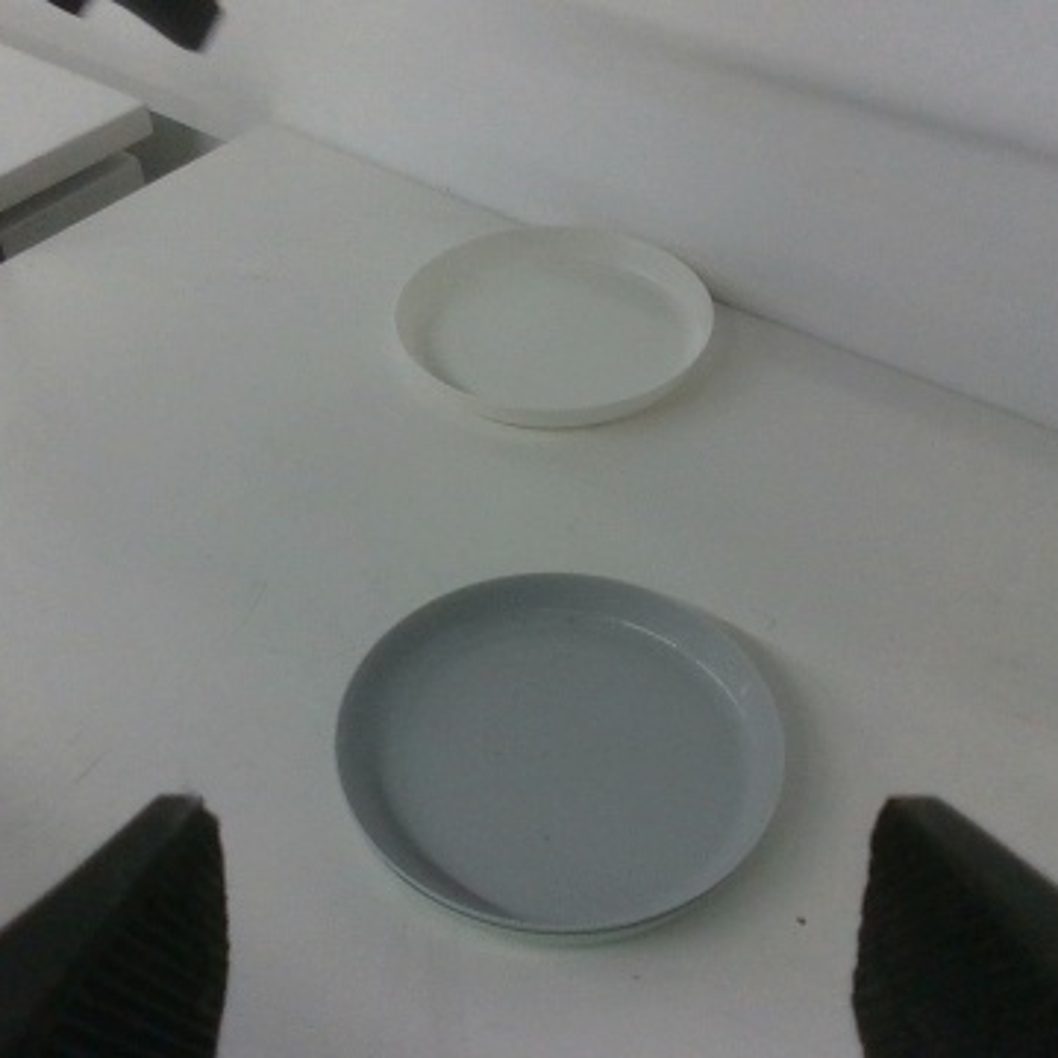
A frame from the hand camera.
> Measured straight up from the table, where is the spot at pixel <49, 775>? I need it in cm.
Roughly 0.0 centimetres
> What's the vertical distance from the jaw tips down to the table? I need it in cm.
Roughly 35.4 centimetres
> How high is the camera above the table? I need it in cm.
Roughly 46.1 centimetres
